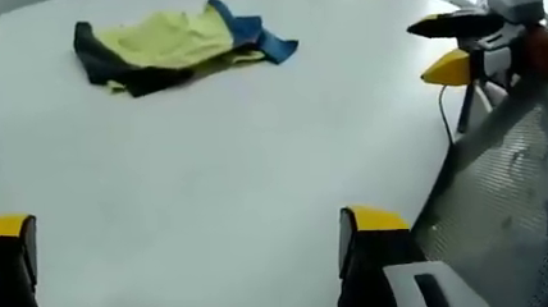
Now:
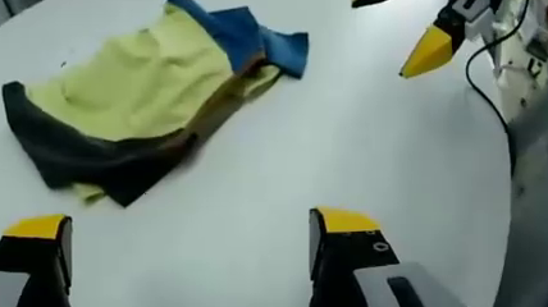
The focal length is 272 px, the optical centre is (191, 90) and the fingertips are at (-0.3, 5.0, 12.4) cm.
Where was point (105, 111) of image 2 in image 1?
[141, 51]
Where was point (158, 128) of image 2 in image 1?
[171, 64]
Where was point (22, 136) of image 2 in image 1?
[83, 52]
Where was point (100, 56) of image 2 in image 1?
[147, 20]
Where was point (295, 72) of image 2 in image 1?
[275, 60]
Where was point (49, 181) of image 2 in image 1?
[92, 79]
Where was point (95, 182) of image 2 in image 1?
[121, 82]
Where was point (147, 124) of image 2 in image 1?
[165, 61]
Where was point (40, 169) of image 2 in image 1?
[88, 72]
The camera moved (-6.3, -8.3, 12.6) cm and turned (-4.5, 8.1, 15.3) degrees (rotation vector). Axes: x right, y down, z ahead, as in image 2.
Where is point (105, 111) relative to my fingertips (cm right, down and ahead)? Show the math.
In image 1: (141, 51)
Lens distortion: small
Without the rotation = (141, 51) rotated by (4.5, -8.1, -15.3) degrees = (87, 48)
Shift in y = 48 - 111 = -63 px
Pixels from centre = 48 - 90 = -42 px
Depth = (focal length * move down - pixels from centre * move ahead) / shift = (272 * (-8.3) - (-42) * 12.6) / (-63) = (-2257.6 - (-529.2)) / (-63) = -1728.4 / (-63) = 27.4 cm
Right of the camera ~ -9.0 cm
Down from the camera ~ 2.3 cm
Offset = (right, down, depth) - fingertips = (-9.0, 2.3, 27.4) - (-0.3, 5.0, 12.4) = (-8.7, -2.7, 15.0) cm
Between the fingers? no
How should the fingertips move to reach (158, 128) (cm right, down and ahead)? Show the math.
In image 1: (171, 64)
Lens distortion: small
Without the rotation = (171, 64) rotated by (4.5, -8.1, -15.3) degrees = (122, 53)
Shift in y = 53 - 128 = -75 px
Pixels from centre = 53 - 90 = -37 px
Depth = (focal length * move down - pixels from centre * move ahead) / shift = (272 * (-8.3) - (-37) * 12.6) / (-75) = (-2257.6 - (-466.2)) / (-75) = -1791.4 / (-75) = 23.9 cm
Right of the camera = (x - centre x) * depth / focal length = (158 - 191) * 23.9 / 272 = -2.9 cm
Down from the camera = (y - centre y) * depth / focal length = (128 - 90) * 23.9 / 272 = 3.3 cm
Offset = (right, down, depth) - fingertips = (-2.9, 3.3, 23.9) - (-0.3, 5.0, 12.4) = (-2.6, -1.7, 11.5) cm
Between the fingers? no
